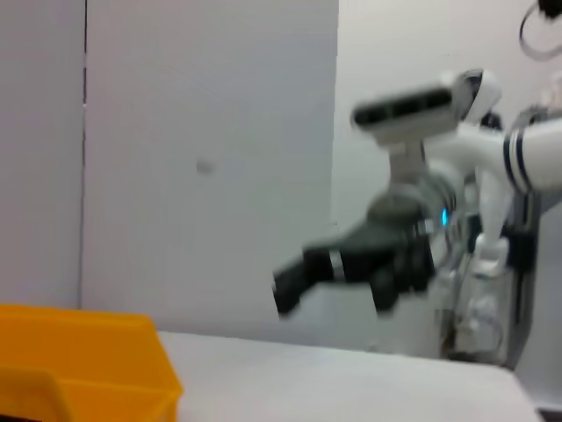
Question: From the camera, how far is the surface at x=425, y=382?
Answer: 0.661 m

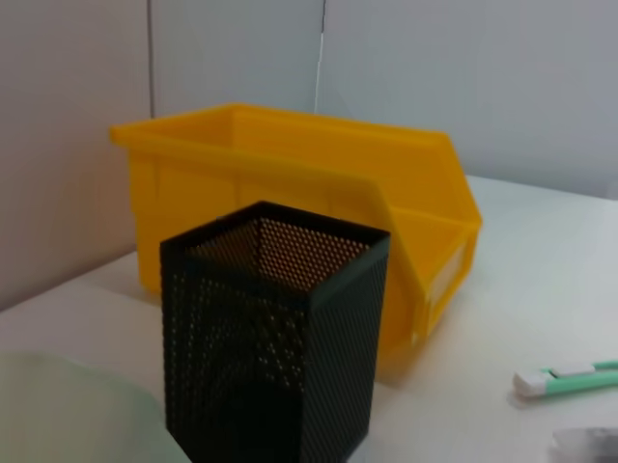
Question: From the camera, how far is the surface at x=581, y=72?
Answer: 0.703 m

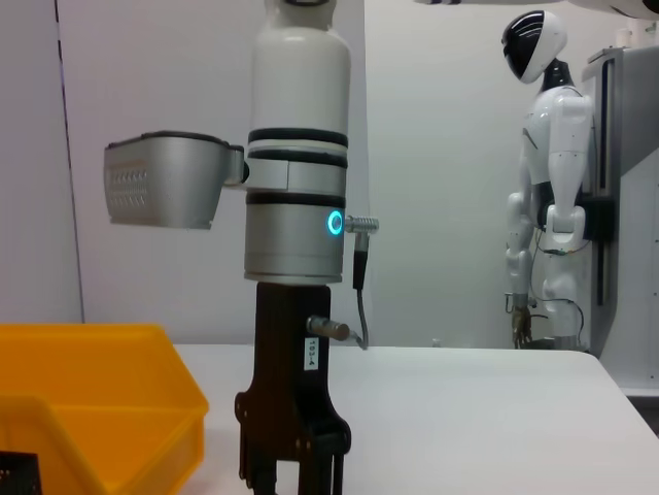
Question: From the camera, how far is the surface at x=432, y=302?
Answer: 2.362 m

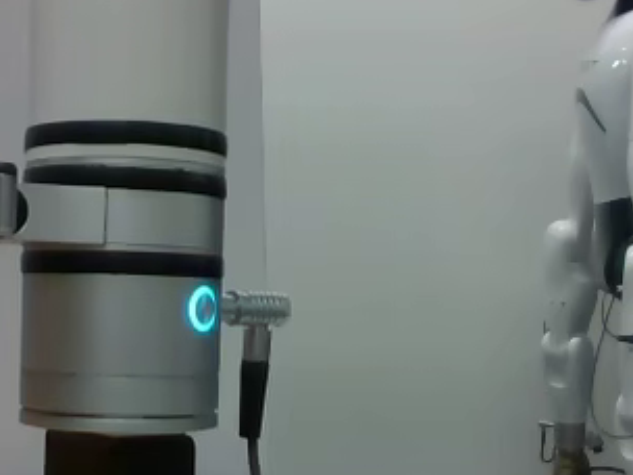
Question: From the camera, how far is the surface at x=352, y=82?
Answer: 2.337 m

